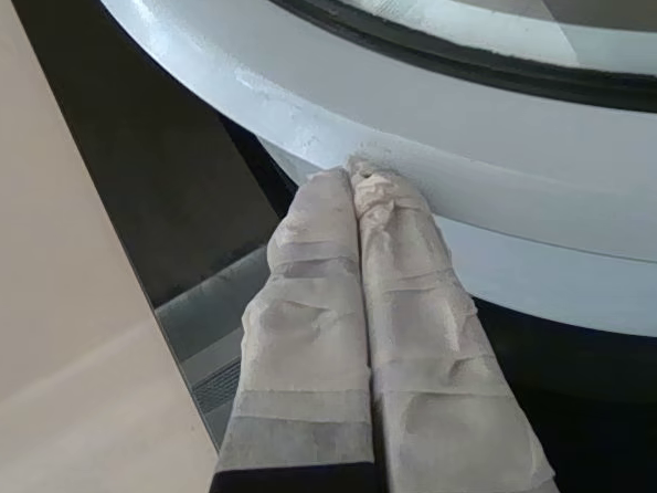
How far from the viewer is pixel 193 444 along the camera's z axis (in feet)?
0.753

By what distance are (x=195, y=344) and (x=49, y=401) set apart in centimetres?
5.8

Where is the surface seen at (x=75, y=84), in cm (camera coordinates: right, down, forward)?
(-10.2, -6.5, 27.6)

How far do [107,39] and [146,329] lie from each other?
12.1 cm

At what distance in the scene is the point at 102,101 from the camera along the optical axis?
0.272 m

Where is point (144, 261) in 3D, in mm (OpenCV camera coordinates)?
(-67, 5, 250)

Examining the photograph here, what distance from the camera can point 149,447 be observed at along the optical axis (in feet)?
0.763

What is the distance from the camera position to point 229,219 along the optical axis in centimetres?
24.6

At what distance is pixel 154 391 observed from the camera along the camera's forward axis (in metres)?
0.237

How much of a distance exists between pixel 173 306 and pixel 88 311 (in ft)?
0.109

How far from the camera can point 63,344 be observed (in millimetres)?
249

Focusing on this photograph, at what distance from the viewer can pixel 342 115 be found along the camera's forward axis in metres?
0.134

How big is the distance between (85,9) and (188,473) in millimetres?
191

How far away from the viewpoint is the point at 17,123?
0.276m

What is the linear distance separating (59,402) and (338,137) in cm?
16.2

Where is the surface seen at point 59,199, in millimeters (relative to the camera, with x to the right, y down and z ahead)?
(-103, -18, 265)

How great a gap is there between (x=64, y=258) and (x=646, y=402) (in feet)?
0.647

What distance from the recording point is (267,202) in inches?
9.56
